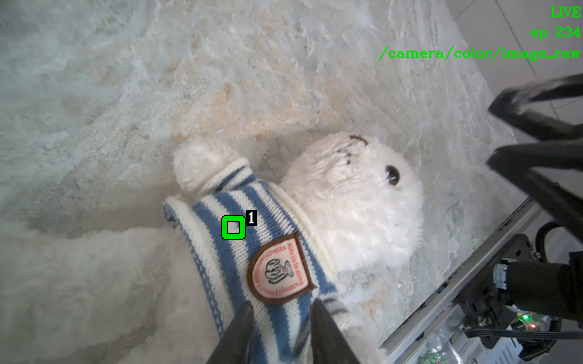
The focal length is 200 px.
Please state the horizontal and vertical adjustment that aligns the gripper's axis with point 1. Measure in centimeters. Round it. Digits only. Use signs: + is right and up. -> (-3, +2)
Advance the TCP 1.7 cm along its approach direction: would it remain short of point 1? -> Yep
